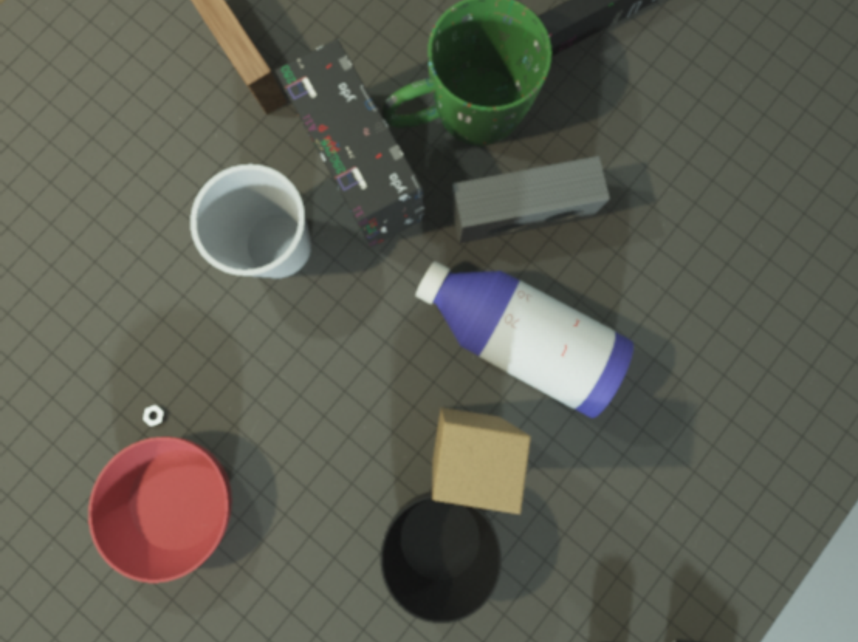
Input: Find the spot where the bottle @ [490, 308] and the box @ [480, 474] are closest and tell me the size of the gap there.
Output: 1.3 inches.
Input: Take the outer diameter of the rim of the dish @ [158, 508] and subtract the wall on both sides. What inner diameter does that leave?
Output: 3.7 inches.
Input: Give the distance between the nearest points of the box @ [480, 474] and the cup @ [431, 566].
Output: 0.6 inches.
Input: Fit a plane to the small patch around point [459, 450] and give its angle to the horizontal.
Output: 0 deg.
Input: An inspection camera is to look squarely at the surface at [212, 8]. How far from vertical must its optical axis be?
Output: 0 deg.
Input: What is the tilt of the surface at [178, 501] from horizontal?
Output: 0 deg.
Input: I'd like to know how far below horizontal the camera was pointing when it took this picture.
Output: 86 deg.
